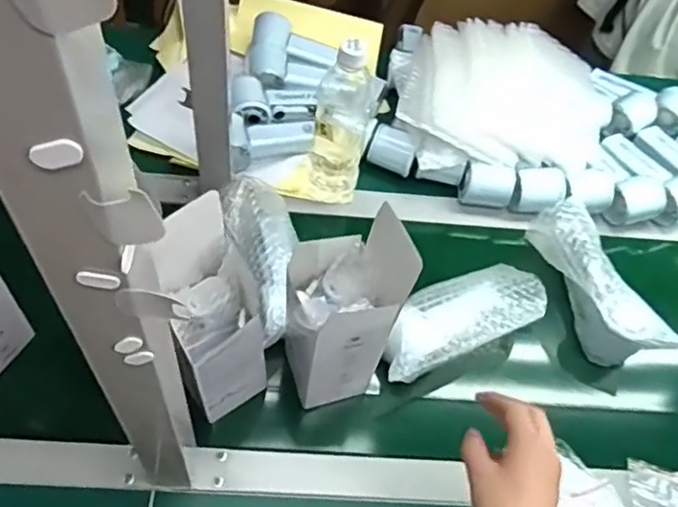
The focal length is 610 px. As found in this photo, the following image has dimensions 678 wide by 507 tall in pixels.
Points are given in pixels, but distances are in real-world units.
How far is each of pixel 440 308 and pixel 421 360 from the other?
0.224 feet

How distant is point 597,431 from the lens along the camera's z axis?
0.852 m

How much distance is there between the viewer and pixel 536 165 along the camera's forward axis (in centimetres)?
78.9

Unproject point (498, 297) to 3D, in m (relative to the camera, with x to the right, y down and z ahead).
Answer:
(0.174, 0.048, 0.673)

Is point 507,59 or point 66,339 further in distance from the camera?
point 507,59

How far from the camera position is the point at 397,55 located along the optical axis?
87.7 centimetres

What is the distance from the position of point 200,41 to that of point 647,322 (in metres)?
0.548

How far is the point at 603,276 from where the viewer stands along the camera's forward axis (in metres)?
0.694

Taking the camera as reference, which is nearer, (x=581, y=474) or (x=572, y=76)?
(x=581, y=474)

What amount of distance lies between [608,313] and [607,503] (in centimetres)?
19.7

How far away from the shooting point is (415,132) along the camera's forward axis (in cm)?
77.6

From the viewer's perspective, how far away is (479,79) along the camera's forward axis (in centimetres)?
79.3

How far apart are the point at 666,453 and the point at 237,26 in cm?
82.7

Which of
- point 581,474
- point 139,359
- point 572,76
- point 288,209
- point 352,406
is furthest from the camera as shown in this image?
point 572,76

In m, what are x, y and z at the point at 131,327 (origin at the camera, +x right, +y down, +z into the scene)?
(-0.201, 0.072, 0.578)

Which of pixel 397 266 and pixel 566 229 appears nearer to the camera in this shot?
pixel 397 266

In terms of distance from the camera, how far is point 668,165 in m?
0.856

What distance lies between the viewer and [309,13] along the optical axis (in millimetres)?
881

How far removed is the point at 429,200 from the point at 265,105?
251mm

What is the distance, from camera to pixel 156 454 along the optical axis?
0.575 meters

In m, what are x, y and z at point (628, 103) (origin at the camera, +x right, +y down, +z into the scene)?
(0.420, -0.217, 0.904)

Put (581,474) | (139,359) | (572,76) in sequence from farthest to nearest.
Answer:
(572,76) > (581,474) > (139,359)

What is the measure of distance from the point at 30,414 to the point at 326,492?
1.057ft
